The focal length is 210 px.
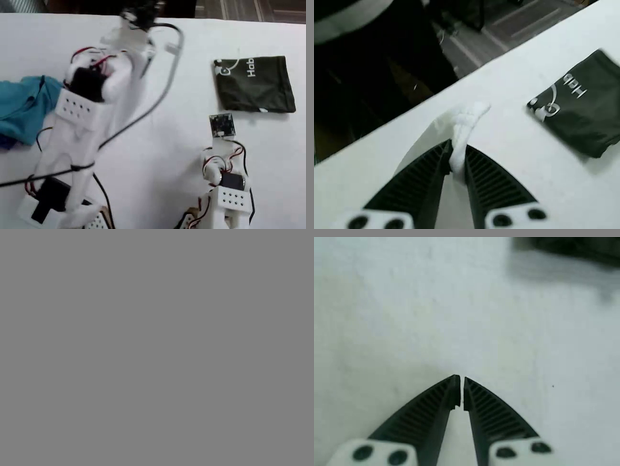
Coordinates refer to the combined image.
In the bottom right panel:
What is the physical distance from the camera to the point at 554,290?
16.1 cm

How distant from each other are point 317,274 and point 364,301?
0.036 m

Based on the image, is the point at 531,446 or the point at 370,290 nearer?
the point at 531,446

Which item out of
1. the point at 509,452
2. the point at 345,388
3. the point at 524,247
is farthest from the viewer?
the point at 524,247

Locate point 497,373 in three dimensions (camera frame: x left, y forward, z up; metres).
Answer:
(-0.017, 0.147, -0.015)

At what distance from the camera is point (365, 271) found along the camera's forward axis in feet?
0.476

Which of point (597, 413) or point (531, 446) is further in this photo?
point (597, 413)

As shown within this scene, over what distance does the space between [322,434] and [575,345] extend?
176 millimetres

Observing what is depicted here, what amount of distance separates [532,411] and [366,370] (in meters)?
0.112

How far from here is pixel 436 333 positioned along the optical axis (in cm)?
14.6

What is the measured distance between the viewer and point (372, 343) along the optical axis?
5.51 inches

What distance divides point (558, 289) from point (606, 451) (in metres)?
0.120

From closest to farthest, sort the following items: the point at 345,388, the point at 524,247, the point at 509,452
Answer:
the point at 509,452 < the point at 345,388 < the point at 524,247

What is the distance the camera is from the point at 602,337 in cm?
16.1

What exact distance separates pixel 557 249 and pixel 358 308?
5.85 inches

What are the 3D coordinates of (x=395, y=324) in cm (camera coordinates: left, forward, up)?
(5.0, 14.3, 1.8)

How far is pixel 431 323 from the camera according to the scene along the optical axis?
146mm

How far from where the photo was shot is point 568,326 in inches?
6.23

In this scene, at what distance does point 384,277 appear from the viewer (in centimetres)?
14.6

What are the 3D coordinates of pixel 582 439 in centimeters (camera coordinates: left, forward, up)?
(-7.6, 14.8, -6.0)

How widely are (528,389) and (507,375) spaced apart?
17mm

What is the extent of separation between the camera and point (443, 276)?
0.151 metres

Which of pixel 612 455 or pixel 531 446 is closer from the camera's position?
pixel 531 446
